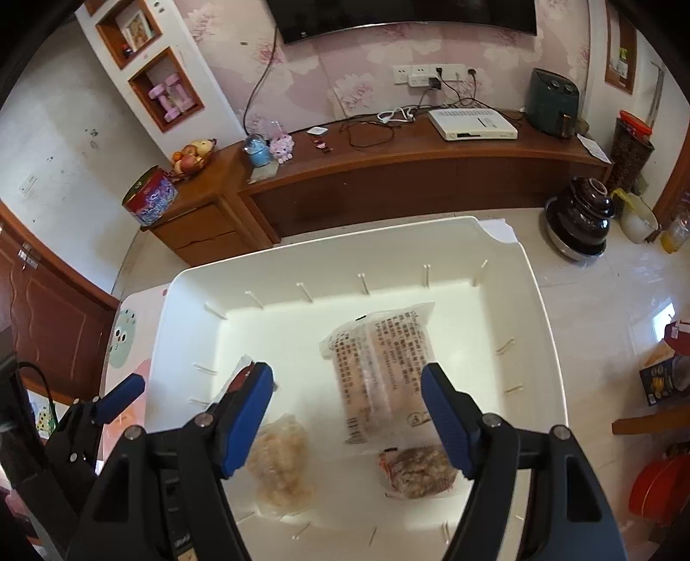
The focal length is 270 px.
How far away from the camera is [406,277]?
0.241 meters

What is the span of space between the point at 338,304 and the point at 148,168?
2.755 meters

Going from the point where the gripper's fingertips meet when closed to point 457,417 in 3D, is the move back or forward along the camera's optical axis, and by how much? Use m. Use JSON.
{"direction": "back", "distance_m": 0.057}

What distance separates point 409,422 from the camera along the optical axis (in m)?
0.167

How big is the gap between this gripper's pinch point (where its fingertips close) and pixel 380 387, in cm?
6.3

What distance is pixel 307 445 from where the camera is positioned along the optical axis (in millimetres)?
207

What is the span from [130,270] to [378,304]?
233.7 cm

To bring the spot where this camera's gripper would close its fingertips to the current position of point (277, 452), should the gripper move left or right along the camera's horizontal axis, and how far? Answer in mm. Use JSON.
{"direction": "left", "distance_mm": 58}

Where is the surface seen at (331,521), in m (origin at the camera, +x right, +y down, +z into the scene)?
(-0.013, 0.198, 0.171)

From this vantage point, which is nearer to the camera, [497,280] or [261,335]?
[497,280]

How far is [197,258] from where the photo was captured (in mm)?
1172

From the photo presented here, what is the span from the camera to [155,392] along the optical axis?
0.183m

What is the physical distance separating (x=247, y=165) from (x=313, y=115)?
0.398m

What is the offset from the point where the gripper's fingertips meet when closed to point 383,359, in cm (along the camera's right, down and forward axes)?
(2.6, 0.9, 5.9)

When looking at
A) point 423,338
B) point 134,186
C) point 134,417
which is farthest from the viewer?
point 134,186

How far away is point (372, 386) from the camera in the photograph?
0.183m

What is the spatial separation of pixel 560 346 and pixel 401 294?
0.916 meters

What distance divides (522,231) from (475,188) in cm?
30.2

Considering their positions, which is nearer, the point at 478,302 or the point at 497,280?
the point at 497,280

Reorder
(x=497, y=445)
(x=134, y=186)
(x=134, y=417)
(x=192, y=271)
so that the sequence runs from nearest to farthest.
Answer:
1. (x=497, y=445)
2. (x=192, y=271)
3. (x=134, y=417)
4. (x=134, y=186)

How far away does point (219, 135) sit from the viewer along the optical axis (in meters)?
0.980

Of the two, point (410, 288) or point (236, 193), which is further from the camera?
point (236, 193)

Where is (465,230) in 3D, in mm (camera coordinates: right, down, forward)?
(93, -53, 187)

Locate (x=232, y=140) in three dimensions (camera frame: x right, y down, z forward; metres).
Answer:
(-0.543, -0.751, 1.016)

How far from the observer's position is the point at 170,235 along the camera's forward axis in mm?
998

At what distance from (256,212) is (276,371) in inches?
39.65

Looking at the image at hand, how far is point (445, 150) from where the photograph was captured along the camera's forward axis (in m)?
0.804
